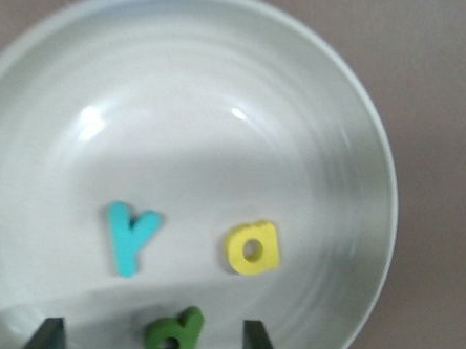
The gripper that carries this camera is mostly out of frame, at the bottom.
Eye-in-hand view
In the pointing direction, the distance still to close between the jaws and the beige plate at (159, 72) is 2.7cm.
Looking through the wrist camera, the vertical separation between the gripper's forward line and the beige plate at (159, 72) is 10.9cm up.
